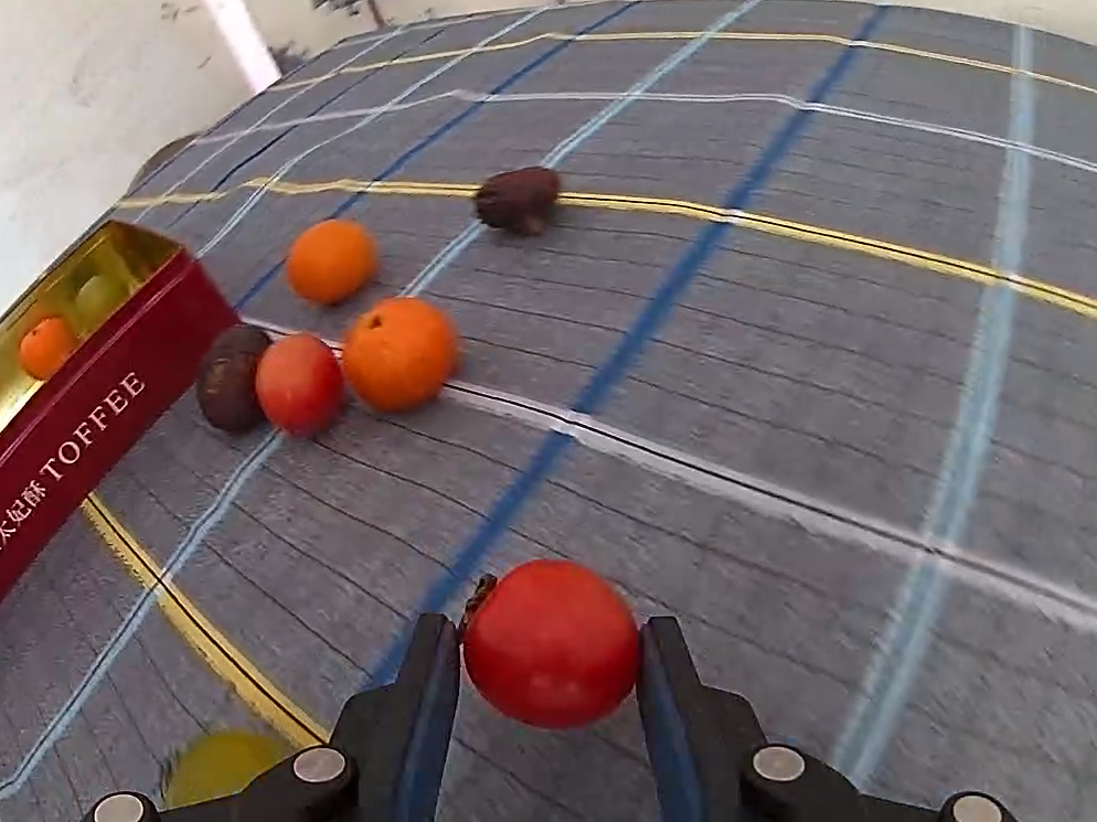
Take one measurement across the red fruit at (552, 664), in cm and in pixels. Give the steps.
Physical span ≈ 3.1 cm
Endpoints: (545, 558), (557, 729)
Span in pixels = √((557 - 545)² + (729 - 558)²) = 171 px
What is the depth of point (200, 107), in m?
1.533
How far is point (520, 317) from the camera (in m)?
0.231
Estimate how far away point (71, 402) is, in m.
0.233
